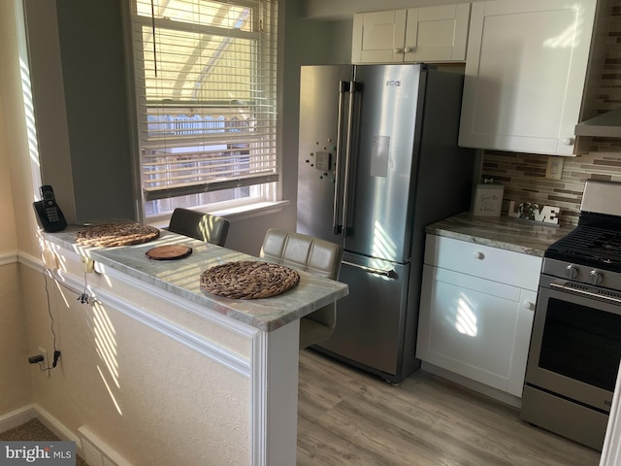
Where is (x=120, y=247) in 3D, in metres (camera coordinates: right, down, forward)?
(-0.72, 0.05, 1.91)

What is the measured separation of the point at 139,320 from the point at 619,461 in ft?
4.86

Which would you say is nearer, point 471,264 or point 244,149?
point 471,264

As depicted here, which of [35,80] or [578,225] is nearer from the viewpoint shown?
[35,80]

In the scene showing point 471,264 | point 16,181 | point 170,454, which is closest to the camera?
point 170,454

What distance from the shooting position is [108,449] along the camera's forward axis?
2139 mm

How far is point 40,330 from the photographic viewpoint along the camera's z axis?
2.36 m

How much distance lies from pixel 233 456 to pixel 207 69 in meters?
2.27

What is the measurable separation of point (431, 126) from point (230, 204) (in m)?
1.48

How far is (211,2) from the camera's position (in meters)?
2.98

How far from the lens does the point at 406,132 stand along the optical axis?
2.58 m

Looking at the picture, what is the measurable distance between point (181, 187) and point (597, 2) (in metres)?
2.34

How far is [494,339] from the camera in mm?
2668

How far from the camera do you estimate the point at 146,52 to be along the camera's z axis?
107 inches

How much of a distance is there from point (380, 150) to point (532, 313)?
112 cm

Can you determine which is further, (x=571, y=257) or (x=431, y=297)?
(x=431, y=297)

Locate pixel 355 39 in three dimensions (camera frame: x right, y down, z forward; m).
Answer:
(0.29, -1.23, 3.21)

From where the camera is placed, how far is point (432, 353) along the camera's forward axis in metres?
2.94

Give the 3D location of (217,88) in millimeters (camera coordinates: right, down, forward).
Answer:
(-577, -897, 3137)

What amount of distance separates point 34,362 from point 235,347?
144 centimetres

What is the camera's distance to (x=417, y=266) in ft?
9.32

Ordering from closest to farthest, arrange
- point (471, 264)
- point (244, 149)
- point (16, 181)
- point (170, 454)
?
1. point (170, 454)
2. point (16, 181)
3. point (471, 264)
4. point (244, 149)

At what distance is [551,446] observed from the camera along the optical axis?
95.7 inches
